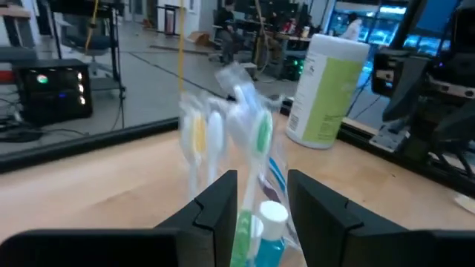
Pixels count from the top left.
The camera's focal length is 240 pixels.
Q1. find the forward offset of the toothbrush at [257, 147] from the fingertips along the tool axis
(Unit: mm)
A1. The forward distance from the fingertips along the gripper's pointing direction to the toothbrush at [257, 147] is 47 mm.

